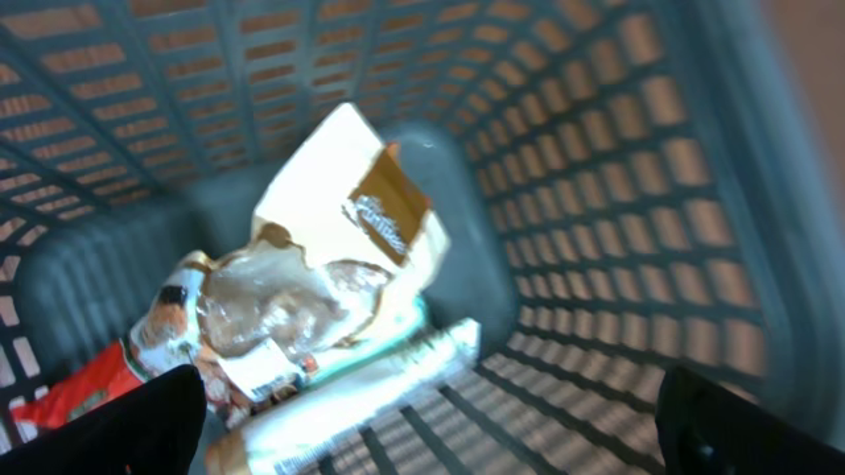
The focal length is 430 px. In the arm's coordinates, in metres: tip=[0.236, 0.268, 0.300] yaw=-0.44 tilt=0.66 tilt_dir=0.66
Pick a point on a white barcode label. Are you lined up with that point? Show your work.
White barcode label: at (262, 371)
Going straight down, the gripper lands at: (316, 322)
Error right in the image ≈ -0.034 m
Error up in the image ≈ -0.033 m
Image right, in the arm's axes = (cos(yaw), sin(yaw)) = (cos(-0.44), sin(-0.44)) = (0.905, -0.426)
Image up, in the arm's axes = (-sin(yaw), cos(yaw)) = (0.426, 0.905)
Move = error right × image right + error up × image up = -0.034 × (0.905, -0.426) + (-0.033) × (0.426, 0.905) = (-0.045, -0.015) m
New position = tip + move = (0.236, 0.268) + (-0.045, -0.015) = (0.191, 0.253) m
Distance to move = √((-0.045)² + (-0.015)²) = 0.047 m
Lined up (within 0.02 m)? 0.047 ≥ 0.02, so no
